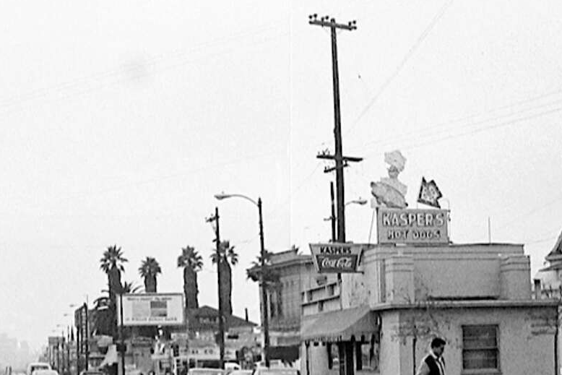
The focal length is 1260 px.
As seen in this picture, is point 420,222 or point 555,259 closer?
point 420,222

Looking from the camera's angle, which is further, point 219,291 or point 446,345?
point 219,291

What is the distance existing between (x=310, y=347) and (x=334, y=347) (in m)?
3.30

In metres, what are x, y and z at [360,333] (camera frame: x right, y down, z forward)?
(2.33, 4.30, 37.29)

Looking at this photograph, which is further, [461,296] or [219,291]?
[219,291]

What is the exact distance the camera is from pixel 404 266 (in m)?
36.7

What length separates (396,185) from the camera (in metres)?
38.9

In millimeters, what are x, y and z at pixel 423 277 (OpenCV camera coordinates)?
(4178, 2626, 37144)

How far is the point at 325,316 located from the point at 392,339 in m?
6.86

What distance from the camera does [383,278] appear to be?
37158 mm

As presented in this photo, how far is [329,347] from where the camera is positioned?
43674 mm

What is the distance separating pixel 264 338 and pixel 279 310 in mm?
30270

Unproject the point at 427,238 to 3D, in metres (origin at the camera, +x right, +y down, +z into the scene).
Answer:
(4.39, 1.52, 38.09)

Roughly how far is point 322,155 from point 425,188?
6999 millimetres

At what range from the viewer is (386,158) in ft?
129

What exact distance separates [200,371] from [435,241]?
14638 mm

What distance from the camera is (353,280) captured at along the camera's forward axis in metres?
40.5

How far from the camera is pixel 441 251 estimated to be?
1474 inches

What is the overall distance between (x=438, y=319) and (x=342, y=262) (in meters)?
3.54

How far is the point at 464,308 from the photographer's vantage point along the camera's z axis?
36.4m

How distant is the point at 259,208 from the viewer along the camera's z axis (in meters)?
50.0
